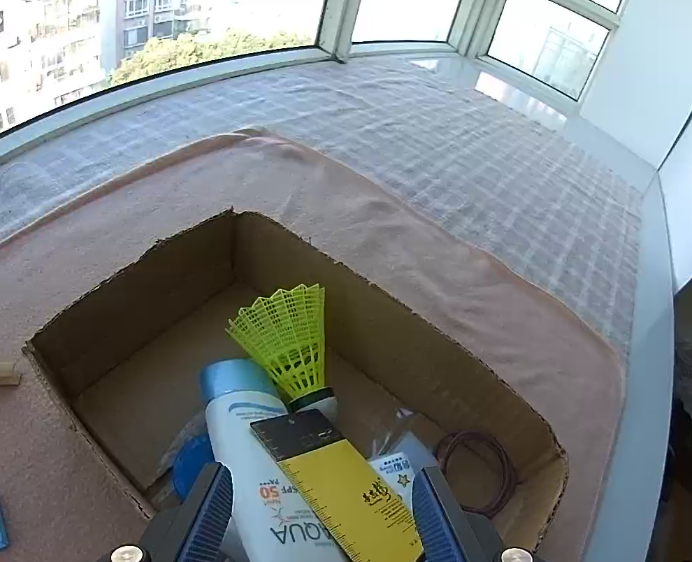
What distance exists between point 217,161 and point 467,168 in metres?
0.34

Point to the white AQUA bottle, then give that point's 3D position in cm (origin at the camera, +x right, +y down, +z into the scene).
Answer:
[279, 511], at (-2.6, 9.1, 15.2)

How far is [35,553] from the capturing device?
0.15m

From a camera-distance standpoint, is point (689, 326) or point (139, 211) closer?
point (139, 211)

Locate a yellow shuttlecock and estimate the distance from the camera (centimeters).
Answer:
(289, 337), 23.6 centimeters

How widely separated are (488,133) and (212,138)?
19.51 inches

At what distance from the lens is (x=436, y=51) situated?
4.017 ft

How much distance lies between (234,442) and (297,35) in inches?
33.64

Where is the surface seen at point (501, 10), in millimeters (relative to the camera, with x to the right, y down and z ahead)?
(546, -980, 1232)

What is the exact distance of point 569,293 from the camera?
1.408ft

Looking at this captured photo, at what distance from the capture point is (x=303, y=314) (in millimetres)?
239

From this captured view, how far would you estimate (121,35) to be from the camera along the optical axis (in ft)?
1.63

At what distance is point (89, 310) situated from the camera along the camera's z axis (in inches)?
8.32

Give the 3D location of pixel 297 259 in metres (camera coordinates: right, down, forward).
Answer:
(-0.031, -0.014, 0.278)

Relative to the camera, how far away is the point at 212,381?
0.709ft

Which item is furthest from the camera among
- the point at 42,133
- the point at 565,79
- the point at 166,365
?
the point at 565,79

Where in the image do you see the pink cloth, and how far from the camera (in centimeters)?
[35, 454], 19.3 centimeters

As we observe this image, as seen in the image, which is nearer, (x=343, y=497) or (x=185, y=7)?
(x=343, y=497)

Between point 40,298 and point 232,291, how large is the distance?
0.16 metres

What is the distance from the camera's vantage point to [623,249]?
0.56m

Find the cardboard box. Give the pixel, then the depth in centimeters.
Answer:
[453, 351], 23.8 centimeters
